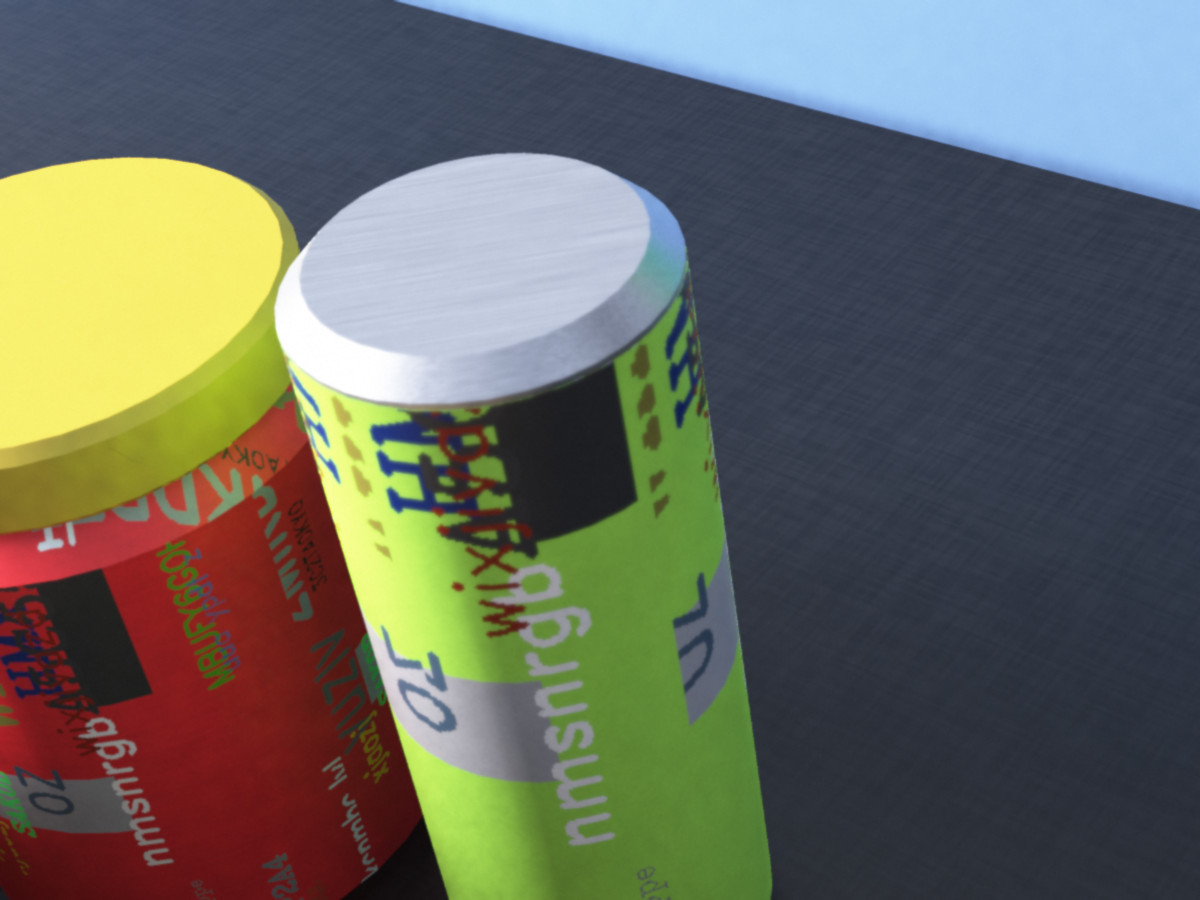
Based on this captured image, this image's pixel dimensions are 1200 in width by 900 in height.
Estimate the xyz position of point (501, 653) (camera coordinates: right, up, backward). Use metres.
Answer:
(-0.013, -0.027, -0.258)

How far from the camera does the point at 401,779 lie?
0.338 meters

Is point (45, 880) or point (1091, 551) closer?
point (45, 880)

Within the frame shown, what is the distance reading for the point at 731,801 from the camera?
296 mm

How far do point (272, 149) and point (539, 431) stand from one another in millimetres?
336

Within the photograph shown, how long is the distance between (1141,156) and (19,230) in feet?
0.937

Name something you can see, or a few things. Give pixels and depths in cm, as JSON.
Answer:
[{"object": "can", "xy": [535, 526], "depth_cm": 24.5}]

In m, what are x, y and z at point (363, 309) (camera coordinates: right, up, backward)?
(-0.029, 0.017, -0.242)

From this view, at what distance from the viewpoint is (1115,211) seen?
0.470 metres

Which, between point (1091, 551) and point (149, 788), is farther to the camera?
point (1091, 551)

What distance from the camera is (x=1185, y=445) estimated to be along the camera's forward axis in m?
0.403

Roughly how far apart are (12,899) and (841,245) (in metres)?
0.243

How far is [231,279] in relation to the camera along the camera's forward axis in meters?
0.293

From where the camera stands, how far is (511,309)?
0.781 feet

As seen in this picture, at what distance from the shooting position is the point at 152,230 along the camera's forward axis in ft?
1.008

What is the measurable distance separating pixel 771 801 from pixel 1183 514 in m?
0.106

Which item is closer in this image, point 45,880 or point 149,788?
point 149,788

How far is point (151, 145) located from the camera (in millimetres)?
562
